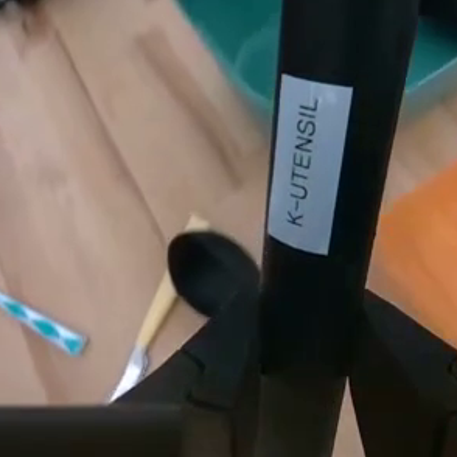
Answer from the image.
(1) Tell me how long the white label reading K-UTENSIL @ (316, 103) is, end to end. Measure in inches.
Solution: 1
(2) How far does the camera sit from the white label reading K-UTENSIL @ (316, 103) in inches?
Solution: 3
